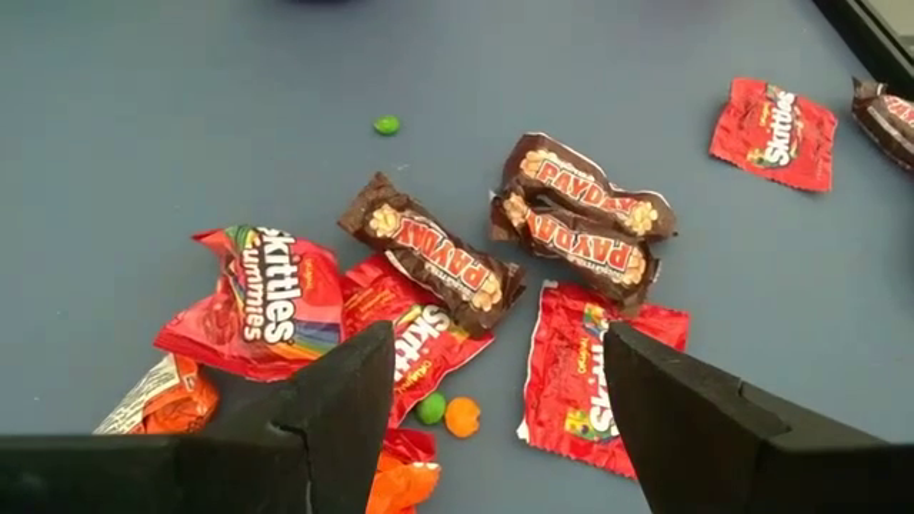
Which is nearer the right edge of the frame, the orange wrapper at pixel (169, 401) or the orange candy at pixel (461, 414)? The orange candy.
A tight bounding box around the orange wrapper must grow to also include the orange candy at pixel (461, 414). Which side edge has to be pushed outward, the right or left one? Right.
